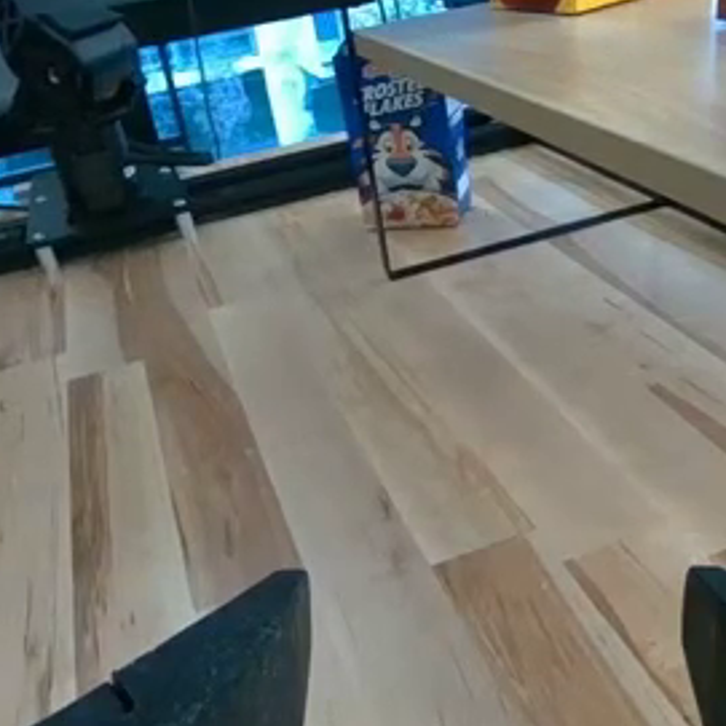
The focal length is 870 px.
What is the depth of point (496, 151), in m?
0.75
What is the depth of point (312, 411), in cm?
43.5
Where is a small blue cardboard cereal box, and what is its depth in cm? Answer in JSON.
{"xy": [413, 135], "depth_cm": 59.2}
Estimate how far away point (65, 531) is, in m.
0.38
